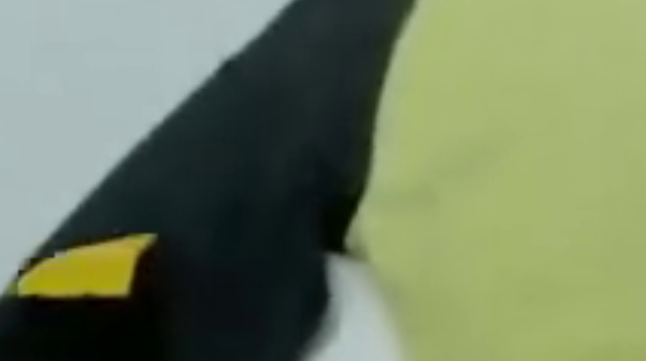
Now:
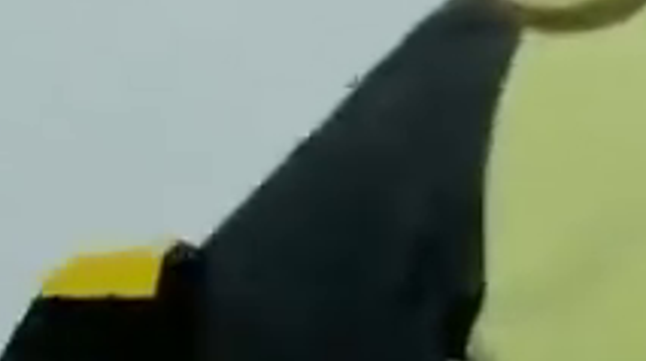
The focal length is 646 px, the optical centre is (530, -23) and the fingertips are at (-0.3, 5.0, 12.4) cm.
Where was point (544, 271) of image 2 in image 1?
[426, 179]
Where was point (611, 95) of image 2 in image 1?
[507, 26]
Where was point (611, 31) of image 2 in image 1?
out of view
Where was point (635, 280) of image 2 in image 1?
[507, 191]
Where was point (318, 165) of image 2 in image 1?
[237, 80]
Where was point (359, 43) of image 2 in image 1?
out of view
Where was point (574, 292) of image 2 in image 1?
[453, 199]
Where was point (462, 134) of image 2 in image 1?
[364, 56]
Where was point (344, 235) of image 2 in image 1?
[251, 140]
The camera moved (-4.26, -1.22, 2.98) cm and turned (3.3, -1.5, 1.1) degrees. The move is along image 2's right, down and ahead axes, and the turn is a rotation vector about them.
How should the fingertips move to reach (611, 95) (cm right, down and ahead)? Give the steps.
Same point in image 1: (507, 26)
Lens distortion: small
With the camera's turn undone = (507, 26) rotated by (-3.3, 1.5, -1.1) degrees = (525, 64)
Parallax in x = 525 - 611 = -86 px
Pixels from centre = 525 - 530 = -5 px
Depth = (focal length * move right - pixels from centre * move ahead) / parallax = (646 * (-4.26) - (-5) * 2.98) / (-86) = (-2751.96 - (-14.9)) / (-86) = -2737.06 / (-86) = 31.8 cm
Right of the camera = (x - centre x) * depth / focal length = (611 - 530) * 31.8 / 646 = 4.0 cm
Down from the camera = (y - centre y) * depth / focal length = (95 - (-23)) * 31.8 / 646 = 5.8 cm
Offset = (right, down, depth) - fingertips = (4.0, 5.8, 31.8) - (-0.3, 5.0, 12.4) = (4.3, 0.8, 19.4) cm
Would closing now pinch that exact spot? no
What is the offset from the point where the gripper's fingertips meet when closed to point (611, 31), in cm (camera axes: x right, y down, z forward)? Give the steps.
Same point in image 1: out of view, so can't triangulate
Depth by eye ~ 35.0 cm
Right of the camera = (x - centre x) * depth / focal length = (611 - 530) * 35.0 / 646 = 4.4 cm
Down from the camera = (y - centre y) * depth / focal length = (31 - (-23)) * 35.0 / 646 = 2.9 cm
Offset = (right, down, depth) - fingertips = (4.4, 2.9, 35.0) - (-0.3, 5.0, 12.4) = (4.7, -2.1, 22.6) cm
Would closing now pinch that exact spot? no
